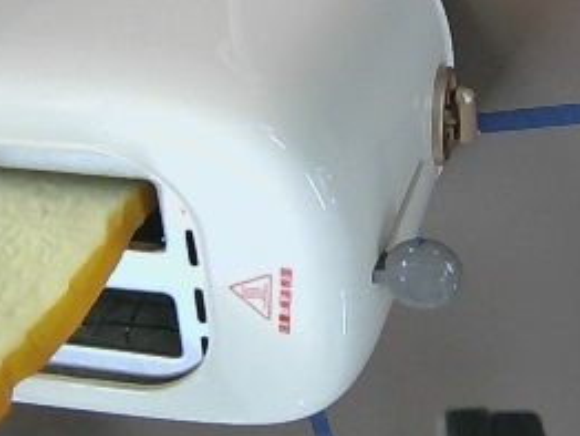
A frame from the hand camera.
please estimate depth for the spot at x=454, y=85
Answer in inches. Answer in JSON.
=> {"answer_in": 15.5}
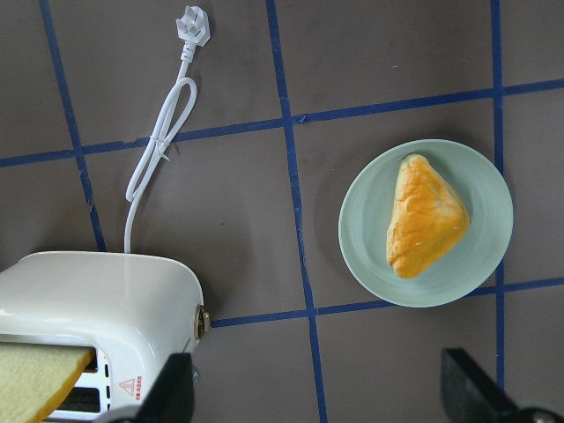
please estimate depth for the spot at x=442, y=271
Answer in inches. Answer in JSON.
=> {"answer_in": 19.4}
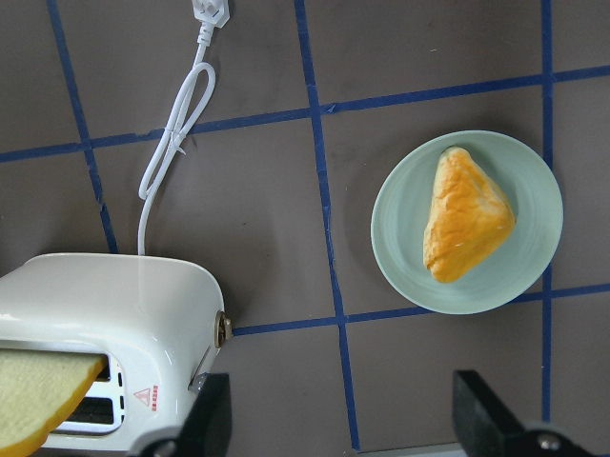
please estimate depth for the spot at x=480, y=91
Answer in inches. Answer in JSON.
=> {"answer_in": 17.6}
